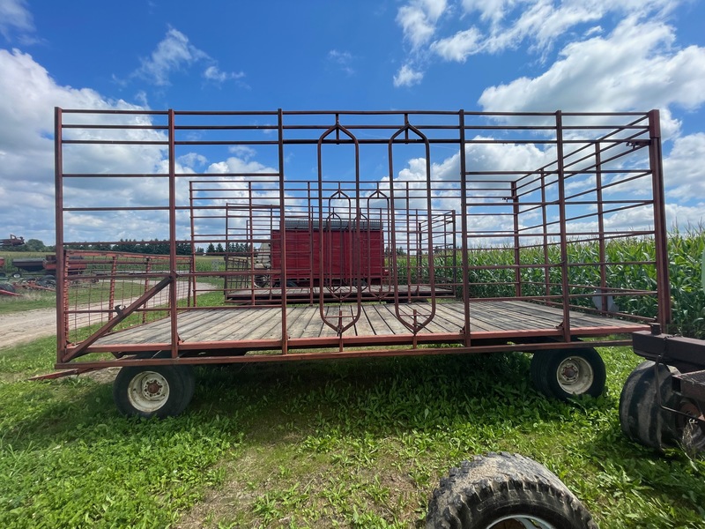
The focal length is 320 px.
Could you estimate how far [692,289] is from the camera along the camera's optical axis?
216 inches

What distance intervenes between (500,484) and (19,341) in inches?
411

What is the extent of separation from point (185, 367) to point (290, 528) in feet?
6.25

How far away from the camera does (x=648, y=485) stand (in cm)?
232

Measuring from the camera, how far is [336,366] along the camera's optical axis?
4480 mm

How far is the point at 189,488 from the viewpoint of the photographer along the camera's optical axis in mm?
2434

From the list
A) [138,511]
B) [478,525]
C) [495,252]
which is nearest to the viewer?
[478,525]

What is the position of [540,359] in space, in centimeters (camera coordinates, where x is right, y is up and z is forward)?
(208, -104, 348)

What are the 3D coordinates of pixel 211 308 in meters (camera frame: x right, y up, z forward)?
(-1.55, -0.48, 3.46)

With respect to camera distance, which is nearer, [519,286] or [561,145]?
[561,145]

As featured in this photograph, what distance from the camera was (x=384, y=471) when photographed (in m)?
2.57

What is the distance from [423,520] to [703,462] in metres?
2.22

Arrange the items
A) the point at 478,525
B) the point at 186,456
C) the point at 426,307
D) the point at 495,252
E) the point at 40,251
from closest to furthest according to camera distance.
the point at 478,525 < the point at 186,456 < the point at 426,307 < the point at 495,252 < the point at 40,251

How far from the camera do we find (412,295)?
5984 mm

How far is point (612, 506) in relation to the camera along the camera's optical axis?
2.17 m

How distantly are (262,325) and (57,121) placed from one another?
9.43 feet

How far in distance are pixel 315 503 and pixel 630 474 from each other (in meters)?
2.41

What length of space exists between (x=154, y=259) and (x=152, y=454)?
3.00 metres

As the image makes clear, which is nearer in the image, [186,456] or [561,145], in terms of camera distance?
[186,456]

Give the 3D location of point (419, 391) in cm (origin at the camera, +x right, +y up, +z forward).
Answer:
(77, -145, 359)

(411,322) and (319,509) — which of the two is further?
(411,322)

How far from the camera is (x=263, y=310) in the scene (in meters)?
5.54

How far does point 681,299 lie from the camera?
5.61m
